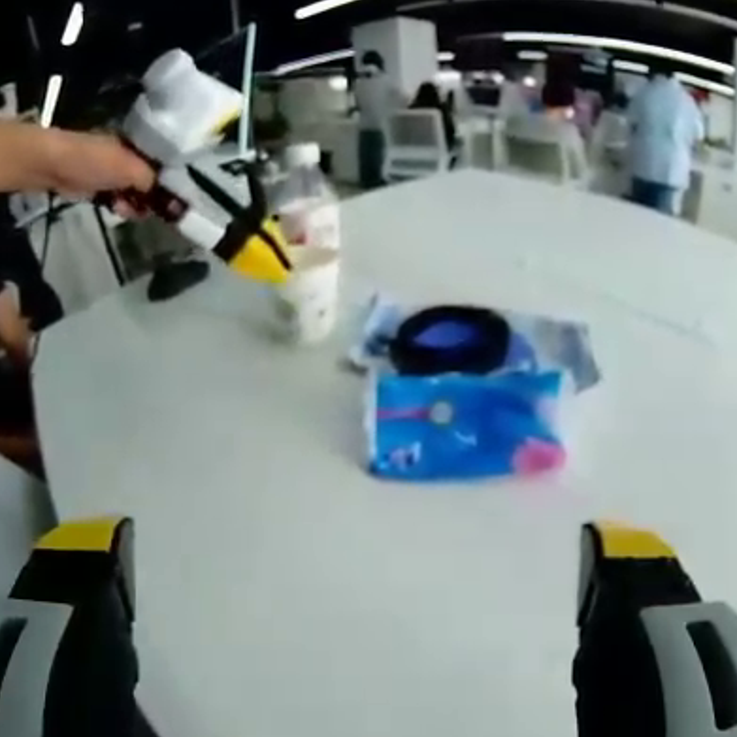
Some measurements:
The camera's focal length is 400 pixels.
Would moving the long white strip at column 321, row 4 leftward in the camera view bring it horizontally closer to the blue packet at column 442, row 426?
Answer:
No.
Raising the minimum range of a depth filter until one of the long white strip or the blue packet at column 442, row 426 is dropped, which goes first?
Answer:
The blue packet.
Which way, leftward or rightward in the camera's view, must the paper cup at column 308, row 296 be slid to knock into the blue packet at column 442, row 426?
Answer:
Rightward.
